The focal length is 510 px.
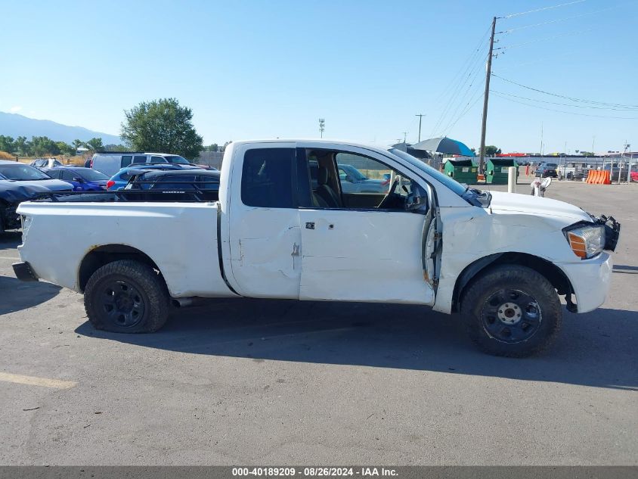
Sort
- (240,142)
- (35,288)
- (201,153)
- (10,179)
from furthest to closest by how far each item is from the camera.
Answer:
1. (201,153)
2. (10,179)
3. (35,288)
4. (240,142)

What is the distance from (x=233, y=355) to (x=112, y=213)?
188 cm

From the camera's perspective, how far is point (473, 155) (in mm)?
36039

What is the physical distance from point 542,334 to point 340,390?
1880 mm

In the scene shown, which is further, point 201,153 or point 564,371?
point 201,153

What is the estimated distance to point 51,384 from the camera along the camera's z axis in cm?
419

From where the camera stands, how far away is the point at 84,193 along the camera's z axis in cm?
599

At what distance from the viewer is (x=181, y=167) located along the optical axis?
2064 centimetres

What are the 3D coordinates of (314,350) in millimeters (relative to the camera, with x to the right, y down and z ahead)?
(-40, 1061, 4840)

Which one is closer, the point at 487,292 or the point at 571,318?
the point at 487,292

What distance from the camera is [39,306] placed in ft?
21.0

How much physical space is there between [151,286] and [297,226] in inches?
65.3

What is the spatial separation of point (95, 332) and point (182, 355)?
1241 millimetres

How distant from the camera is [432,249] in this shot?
14.9 feet

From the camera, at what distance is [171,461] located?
3.12 m

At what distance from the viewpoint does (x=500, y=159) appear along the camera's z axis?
36.6 m

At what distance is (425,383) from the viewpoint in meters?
4.14

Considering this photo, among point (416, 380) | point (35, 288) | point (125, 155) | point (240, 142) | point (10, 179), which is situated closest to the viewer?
point (416, 380)

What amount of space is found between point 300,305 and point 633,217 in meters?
13.1

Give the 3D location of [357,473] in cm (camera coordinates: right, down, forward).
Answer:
(23, 138, 300)

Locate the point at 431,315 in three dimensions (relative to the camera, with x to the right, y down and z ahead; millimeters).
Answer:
(1295, 872, 5849)

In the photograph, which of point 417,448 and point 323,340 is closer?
point 417,448

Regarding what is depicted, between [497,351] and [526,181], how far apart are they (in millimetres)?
37831
